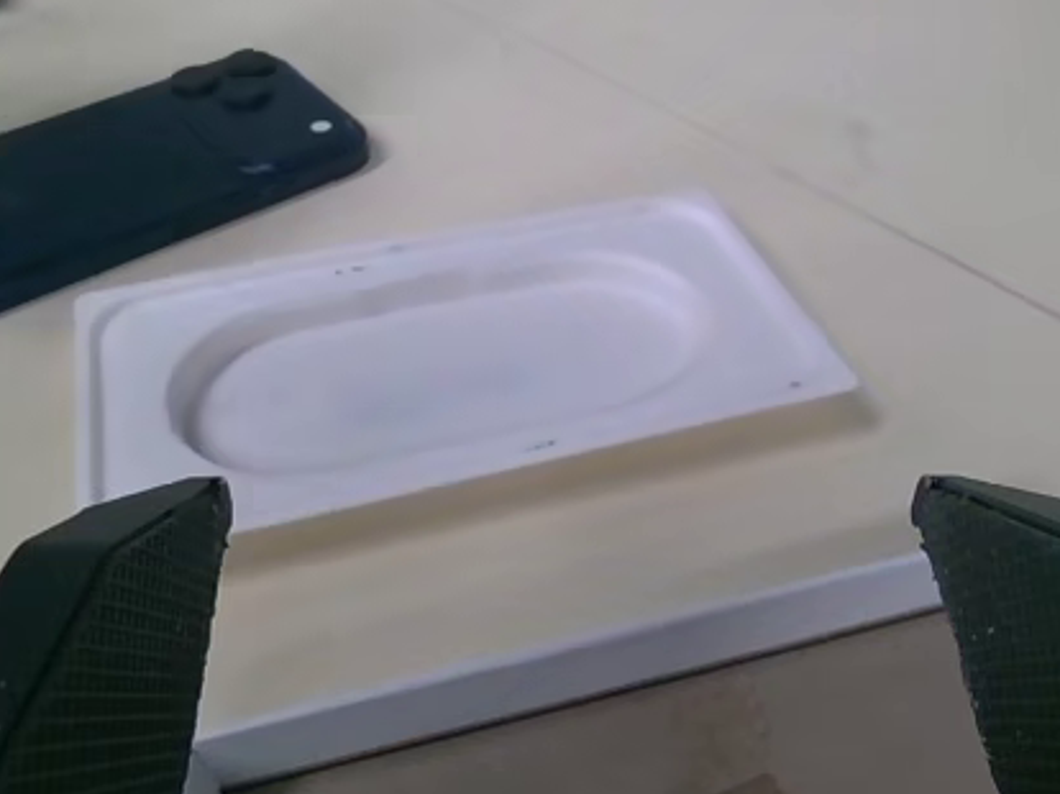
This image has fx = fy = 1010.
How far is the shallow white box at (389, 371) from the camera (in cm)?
23.2
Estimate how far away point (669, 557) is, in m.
0.197
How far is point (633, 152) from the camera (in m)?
0.300
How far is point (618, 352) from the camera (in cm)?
24.0
